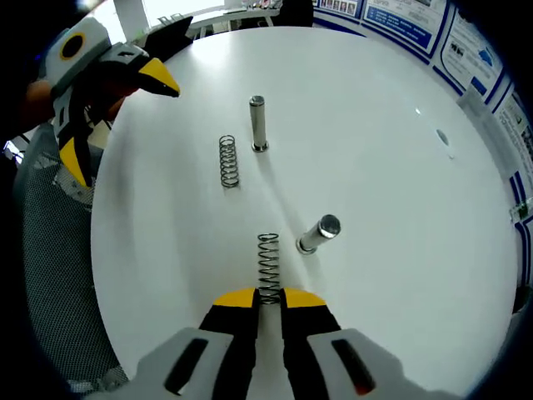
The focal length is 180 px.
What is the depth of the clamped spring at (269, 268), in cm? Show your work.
Real span ≈ 1.6 cm
Endpoints: (258, 269), (279, 268)
Span in pixels = √((279 - 258)² + (269 - 268)²) = 21 px
Distance = focal length × real span / span in pixels = 180 × 1.6 / 21 = 13.7 cm
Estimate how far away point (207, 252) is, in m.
0.130
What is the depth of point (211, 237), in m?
0.134
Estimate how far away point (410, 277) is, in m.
0.117
